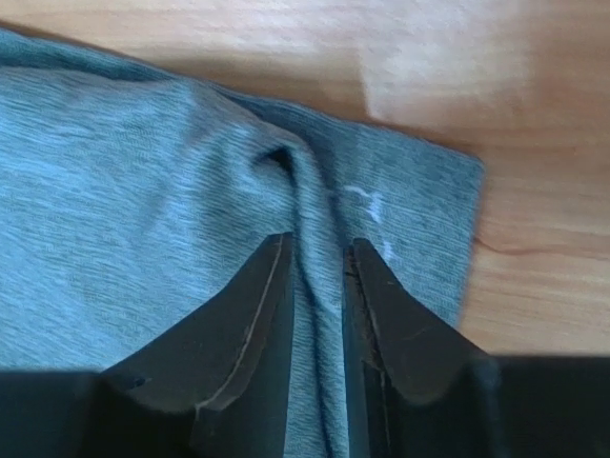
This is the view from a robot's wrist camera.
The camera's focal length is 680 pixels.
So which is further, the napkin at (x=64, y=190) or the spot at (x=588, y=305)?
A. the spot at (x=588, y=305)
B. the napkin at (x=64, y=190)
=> B
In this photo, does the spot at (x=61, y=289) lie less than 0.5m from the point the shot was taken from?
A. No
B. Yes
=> B
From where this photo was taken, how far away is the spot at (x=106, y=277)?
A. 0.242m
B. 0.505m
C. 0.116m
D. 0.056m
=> A
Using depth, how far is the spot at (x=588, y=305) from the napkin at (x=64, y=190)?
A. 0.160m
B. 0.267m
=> A
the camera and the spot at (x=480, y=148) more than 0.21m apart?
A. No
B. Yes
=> A
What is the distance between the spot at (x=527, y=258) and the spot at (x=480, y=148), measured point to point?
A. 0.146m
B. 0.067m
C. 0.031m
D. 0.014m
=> C
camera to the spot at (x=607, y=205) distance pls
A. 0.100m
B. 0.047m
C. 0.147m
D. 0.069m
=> C
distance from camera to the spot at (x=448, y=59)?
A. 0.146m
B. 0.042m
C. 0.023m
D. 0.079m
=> A
